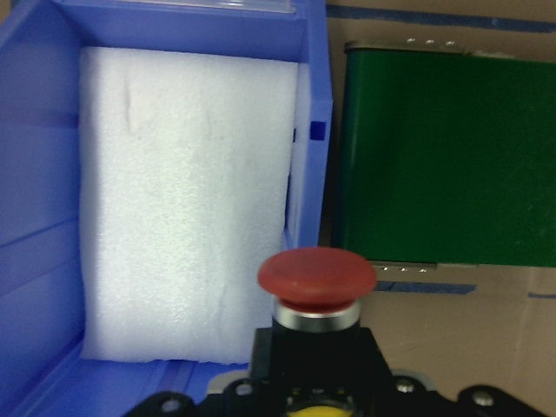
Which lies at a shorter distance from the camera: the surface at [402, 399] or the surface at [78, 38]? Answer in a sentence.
The closer one is the surface at [402, 399].
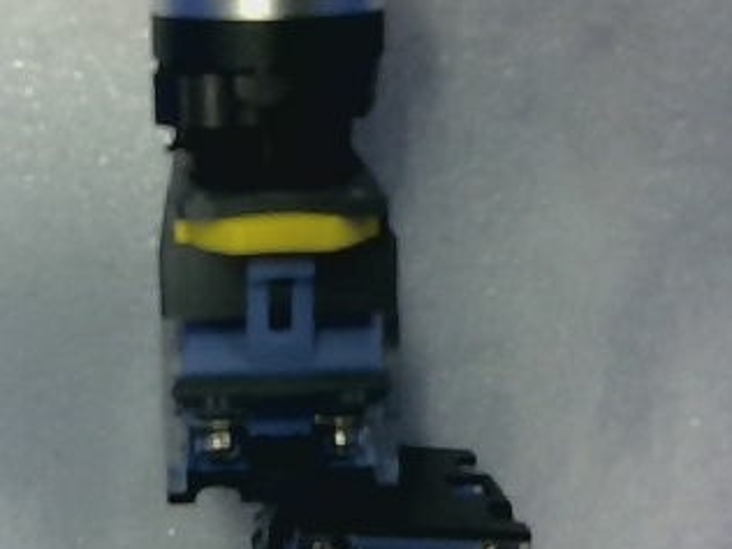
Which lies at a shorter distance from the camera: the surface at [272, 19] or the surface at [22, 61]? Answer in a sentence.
The closer one is the surface at [272, 19].
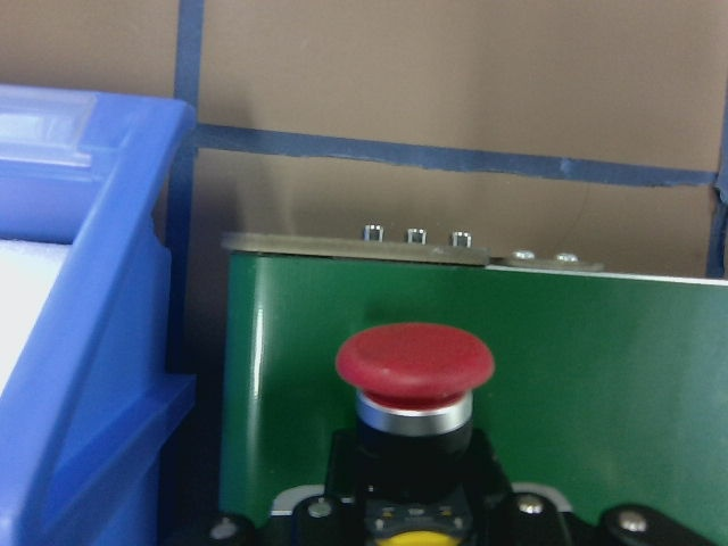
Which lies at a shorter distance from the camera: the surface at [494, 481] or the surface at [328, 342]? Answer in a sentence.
The closer one is the surface at [494, 481].
